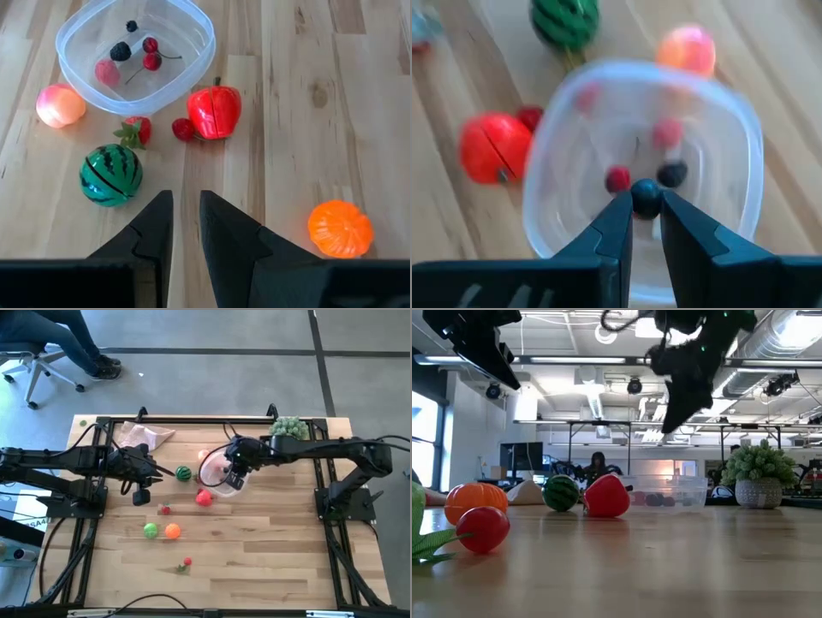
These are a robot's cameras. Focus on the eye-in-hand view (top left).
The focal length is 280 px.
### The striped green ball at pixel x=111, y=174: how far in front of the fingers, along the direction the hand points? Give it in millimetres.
Roughly 134 mm.

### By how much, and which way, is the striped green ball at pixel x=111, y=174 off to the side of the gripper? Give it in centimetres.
Left by 6.0 cm.

